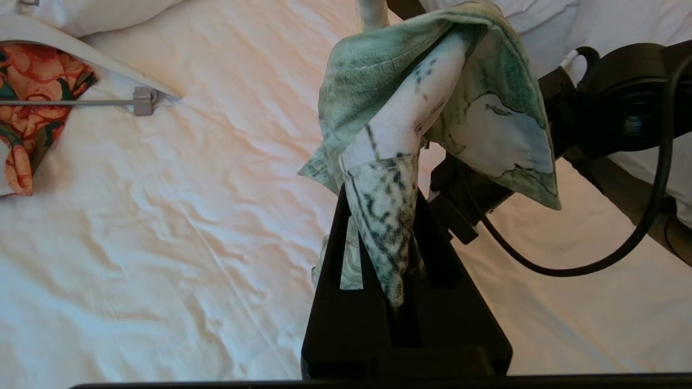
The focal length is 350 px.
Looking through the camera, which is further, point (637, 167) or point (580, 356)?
point (637, 167)

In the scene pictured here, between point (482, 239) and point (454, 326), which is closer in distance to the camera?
point (454, 326)

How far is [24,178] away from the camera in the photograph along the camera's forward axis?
470 millimetres

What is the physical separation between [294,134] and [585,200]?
1.499 feet

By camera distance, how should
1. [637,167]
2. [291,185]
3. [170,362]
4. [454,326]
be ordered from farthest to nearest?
[637,167], [291,185], [170,362], [454,326]

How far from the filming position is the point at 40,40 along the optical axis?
1.772 feet

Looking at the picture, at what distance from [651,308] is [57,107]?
94.2 cm

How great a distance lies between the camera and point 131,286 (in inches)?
18.00

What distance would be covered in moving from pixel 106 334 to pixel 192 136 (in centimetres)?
30.5

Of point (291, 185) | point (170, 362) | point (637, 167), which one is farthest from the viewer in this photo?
point (637, 167)

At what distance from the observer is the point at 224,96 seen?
605 millimetres

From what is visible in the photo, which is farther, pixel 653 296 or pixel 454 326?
pixel 653 296

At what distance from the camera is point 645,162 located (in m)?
0.997

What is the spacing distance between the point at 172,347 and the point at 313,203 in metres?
0.260

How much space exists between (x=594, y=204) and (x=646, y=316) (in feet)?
0.537

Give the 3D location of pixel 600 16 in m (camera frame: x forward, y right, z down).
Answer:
(0.809, 0.589, -0.426)

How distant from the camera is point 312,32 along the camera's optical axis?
66.7 cm

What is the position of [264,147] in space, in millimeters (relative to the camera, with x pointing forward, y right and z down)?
(562, -134, -83)

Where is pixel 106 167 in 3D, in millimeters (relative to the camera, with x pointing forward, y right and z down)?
(529, -370, -48)

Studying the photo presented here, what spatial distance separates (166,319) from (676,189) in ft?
4.192

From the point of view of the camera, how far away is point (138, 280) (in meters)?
0.461

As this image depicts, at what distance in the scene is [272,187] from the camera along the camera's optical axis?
1.738 feet

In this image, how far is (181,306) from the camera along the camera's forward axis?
453 mm
